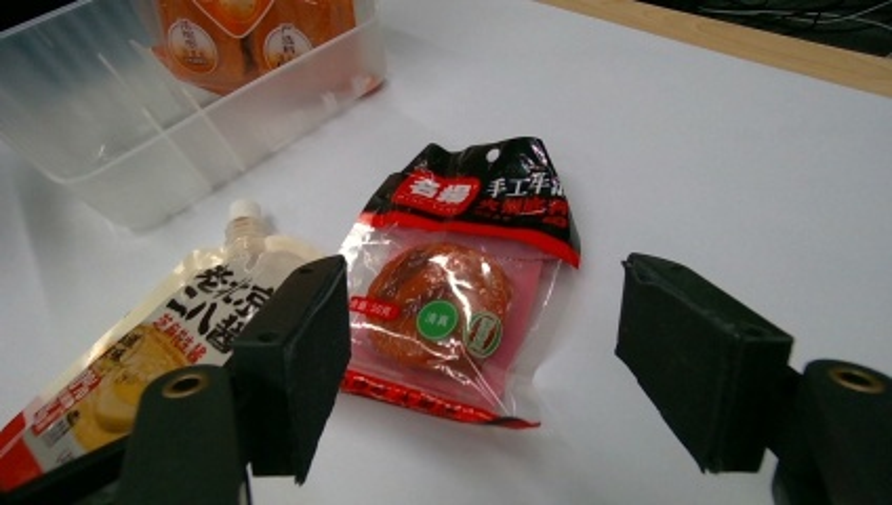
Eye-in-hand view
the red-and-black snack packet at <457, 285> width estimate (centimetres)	11.2
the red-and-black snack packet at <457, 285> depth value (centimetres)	19.0
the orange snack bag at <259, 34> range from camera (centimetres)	31.3
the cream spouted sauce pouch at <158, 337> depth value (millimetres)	215
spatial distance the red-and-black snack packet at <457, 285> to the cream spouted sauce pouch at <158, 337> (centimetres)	14.5
